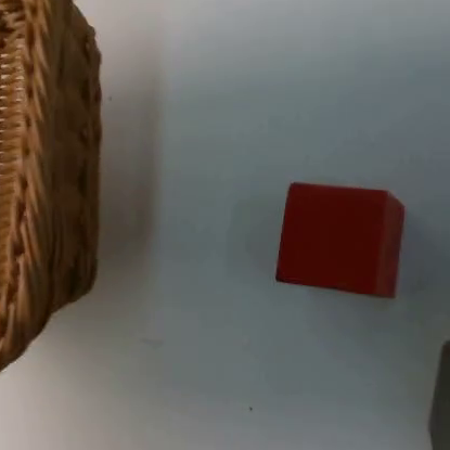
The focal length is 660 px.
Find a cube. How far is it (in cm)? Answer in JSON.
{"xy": [341, 239], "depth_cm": 32.2}
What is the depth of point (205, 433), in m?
0.380
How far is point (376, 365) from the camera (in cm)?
34.8
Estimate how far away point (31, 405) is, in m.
0.434
